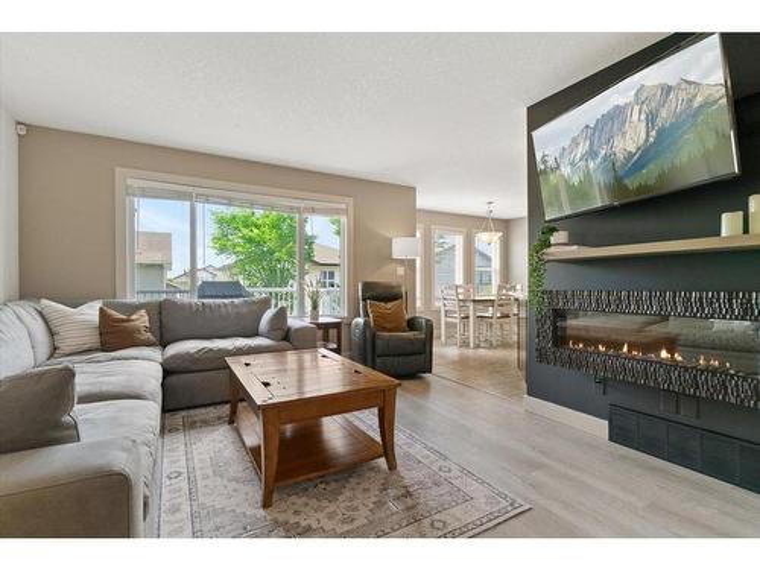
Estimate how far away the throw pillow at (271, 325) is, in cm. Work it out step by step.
Edge pixels: (277, 306), (277, 341)
Physical span ≈ 32.2 cm
Span in the image = 341 - 306 = 35 px
Focal length ≈ 360 px
Distance from the camera = focal length · physical span / span in the image = 360 · 32.2 / 35 = 331.2 cm
